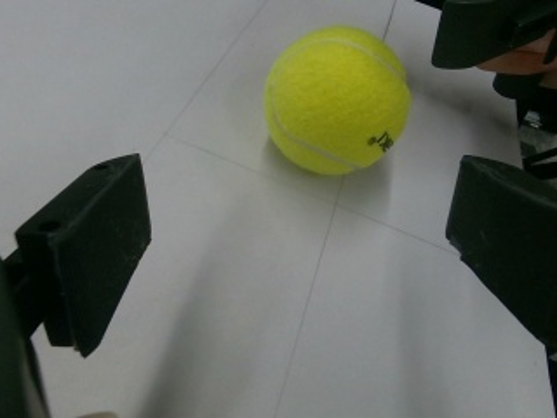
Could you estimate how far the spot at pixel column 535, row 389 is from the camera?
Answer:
about 15.6 centimetres
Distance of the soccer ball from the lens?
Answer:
No soccer ball in view, so I can't say.
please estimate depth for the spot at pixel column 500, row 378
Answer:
about 15.5 centimetres
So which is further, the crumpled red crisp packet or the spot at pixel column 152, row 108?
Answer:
I'd need a view that shows the crumpled red crisp packet, and this one doesn't.
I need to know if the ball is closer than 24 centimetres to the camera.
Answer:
yes
